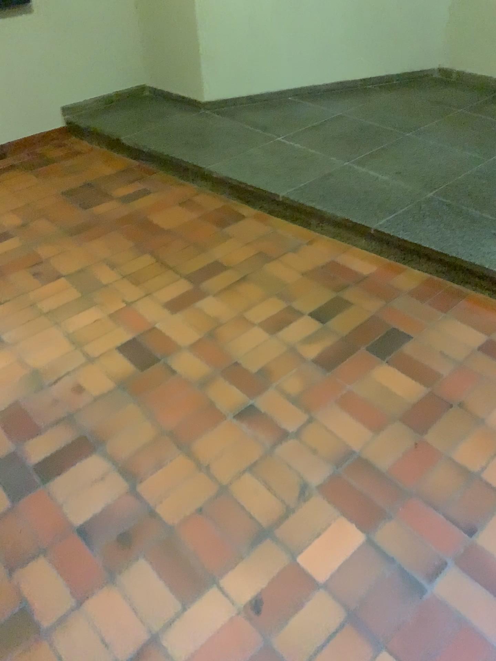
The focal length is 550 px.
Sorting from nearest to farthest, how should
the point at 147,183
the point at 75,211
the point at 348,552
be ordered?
1. the point at 348,552
2. the point at 75,211
3. the point at 147,183

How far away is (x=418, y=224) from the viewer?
8.56 ft

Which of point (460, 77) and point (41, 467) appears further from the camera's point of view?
point (460, 77)

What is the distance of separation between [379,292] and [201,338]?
0.83 meters

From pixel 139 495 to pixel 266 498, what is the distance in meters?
0.39

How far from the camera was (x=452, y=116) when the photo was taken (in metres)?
3.66

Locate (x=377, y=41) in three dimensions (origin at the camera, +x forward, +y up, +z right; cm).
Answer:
(401, 205, 95)

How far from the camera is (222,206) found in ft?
10.2

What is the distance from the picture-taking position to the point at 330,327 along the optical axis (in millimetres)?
2289

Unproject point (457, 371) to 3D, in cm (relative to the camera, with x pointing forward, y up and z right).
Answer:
(206, -18, 79)

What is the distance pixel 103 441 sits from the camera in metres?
1.88

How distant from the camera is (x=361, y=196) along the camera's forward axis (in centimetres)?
284

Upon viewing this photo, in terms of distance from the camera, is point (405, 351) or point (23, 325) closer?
point (405, 351)

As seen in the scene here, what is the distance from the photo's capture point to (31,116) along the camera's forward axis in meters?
3.72

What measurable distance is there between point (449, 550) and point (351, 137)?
2632 millimetres

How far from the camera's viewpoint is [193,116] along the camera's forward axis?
3834 millimetres

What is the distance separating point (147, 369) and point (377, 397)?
877 millimetres

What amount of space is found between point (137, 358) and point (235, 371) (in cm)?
40

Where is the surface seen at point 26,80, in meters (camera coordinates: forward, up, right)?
(3.59, 1.59, -1.44)

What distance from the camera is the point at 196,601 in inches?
57.4

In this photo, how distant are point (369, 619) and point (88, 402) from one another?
1.18 m

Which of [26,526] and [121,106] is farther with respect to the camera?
[121,106]

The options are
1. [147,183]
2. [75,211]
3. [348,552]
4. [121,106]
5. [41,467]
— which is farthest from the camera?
[121,106]
